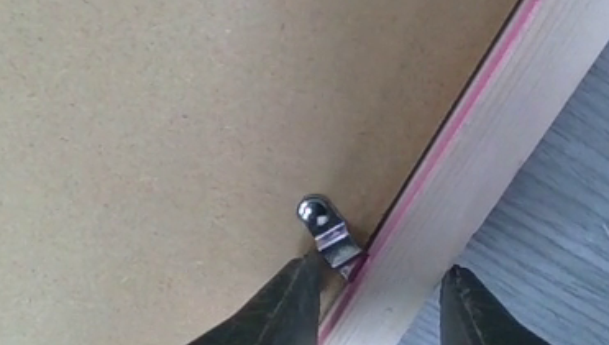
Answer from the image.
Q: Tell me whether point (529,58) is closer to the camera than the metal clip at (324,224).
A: yes
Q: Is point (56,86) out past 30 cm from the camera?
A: no
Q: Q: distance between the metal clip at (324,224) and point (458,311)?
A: 4.3 cm
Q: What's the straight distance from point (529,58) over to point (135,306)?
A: 10.1 cm
